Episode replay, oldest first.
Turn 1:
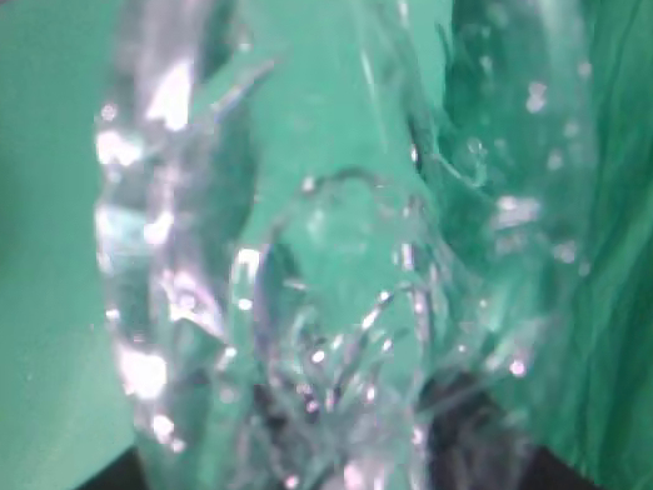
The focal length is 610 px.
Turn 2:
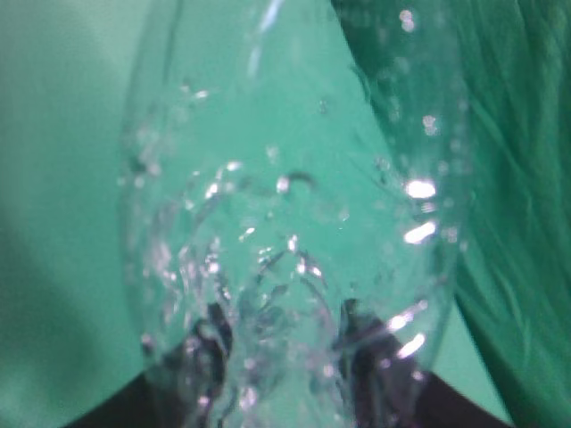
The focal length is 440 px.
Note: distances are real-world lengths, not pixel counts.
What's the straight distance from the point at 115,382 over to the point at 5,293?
Around 5.7 centimeters.

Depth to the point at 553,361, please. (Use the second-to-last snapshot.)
The point at 553,361 sits about 39.3 centimeters away.

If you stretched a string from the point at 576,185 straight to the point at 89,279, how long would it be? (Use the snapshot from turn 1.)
Roughly 30.3 centimeters in a straight line.

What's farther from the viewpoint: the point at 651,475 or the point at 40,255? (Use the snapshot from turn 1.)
The point at 651,475, by depth.

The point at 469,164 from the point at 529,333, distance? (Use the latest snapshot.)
Roughly 15.5 centimeters in a straight line.

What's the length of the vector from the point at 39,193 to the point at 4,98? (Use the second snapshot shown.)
It's about 4.4 centimeters.

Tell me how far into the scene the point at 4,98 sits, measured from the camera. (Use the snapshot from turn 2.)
Looks like 19.1 centimeters.

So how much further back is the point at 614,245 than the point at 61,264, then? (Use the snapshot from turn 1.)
Around 18.4 centimeters, I think.

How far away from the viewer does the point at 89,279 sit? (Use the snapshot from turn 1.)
About 20.2 centimeters.

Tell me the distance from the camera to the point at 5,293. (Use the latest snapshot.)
17.2 centimeters or so.

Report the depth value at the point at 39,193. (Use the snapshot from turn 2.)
Looks like 19.1 centimeters.

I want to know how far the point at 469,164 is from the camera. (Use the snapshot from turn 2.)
Approximately 38.1 centimeters.

